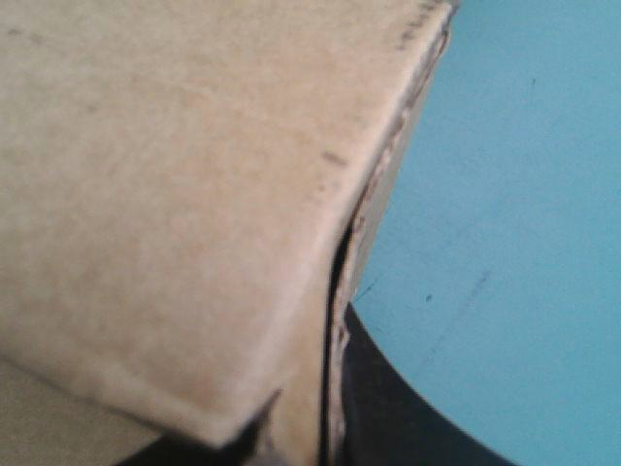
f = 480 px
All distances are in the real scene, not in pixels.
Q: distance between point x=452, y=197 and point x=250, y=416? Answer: 27.2 cm.
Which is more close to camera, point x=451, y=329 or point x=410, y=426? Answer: Point x=410, y=426.
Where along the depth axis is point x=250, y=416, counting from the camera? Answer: 7.1 cm.
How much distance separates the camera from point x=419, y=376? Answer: 29.3 cm.
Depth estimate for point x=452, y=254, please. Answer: 31.1 cm.
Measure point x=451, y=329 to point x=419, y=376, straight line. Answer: 3.5 cm.
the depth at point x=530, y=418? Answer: 29.1 cm.
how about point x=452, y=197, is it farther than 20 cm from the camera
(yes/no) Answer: Yes.
